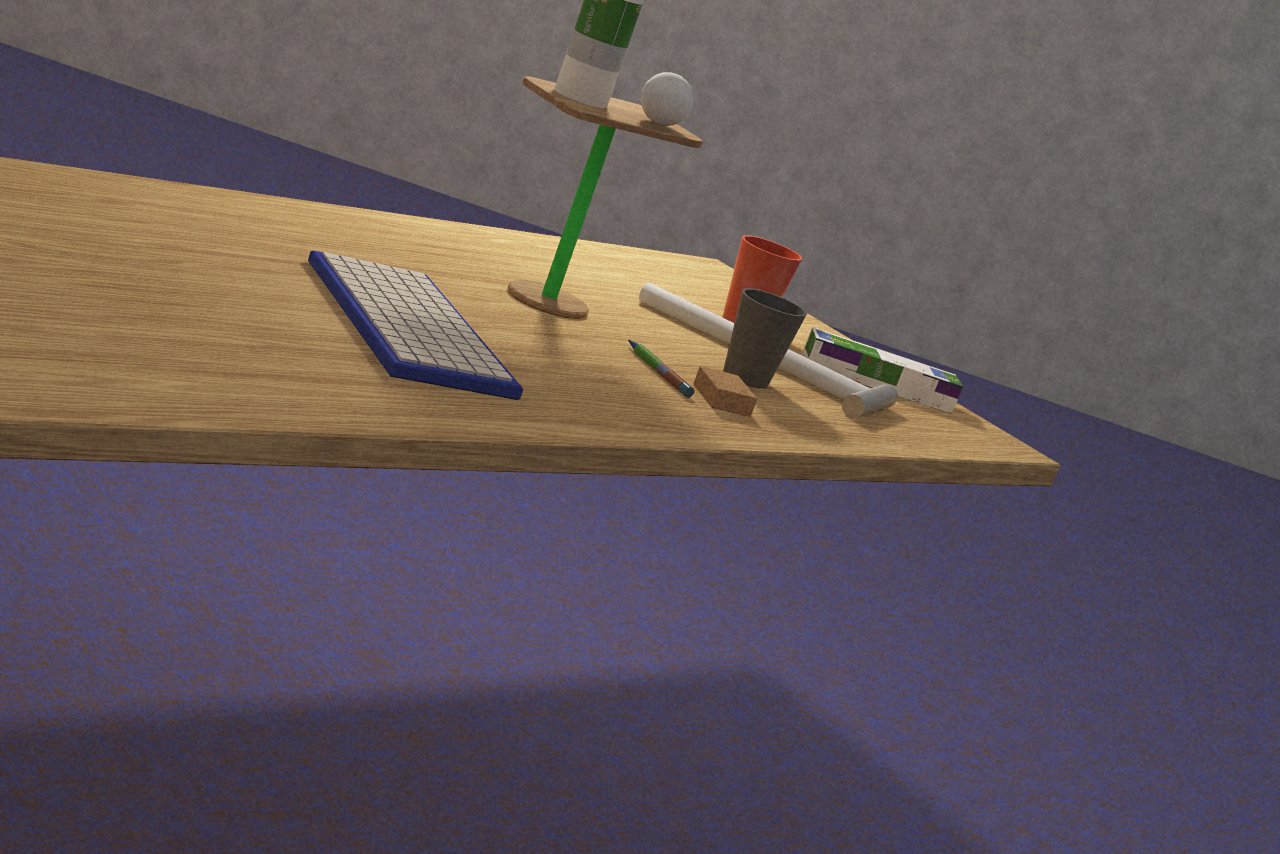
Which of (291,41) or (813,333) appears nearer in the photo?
(813,333)

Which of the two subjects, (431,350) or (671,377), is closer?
(431,350)

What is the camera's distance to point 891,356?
2.261 meters

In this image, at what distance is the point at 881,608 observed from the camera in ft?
11.078

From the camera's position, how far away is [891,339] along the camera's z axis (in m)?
5.378

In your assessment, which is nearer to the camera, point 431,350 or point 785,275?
point 431,350

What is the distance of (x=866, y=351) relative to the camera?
2.241 meters

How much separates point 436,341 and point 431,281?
20.9 centimetres

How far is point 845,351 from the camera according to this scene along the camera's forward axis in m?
2.227

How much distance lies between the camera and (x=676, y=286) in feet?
7.829

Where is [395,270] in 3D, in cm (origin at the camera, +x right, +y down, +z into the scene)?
(-25.2, -16.1, 194.3)

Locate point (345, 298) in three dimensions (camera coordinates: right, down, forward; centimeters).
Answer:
(-28.3, -12.3, 180.9)

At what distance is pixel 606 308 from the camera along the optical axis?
7.098 ft

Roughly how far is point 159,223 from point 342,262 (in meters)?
0.183

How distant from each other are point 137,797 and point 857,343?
0.975 metres

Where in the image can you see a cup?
[760,271]

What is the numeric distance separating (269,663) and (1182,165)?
357.8cm

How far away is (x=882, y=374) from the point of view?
223.7 cm
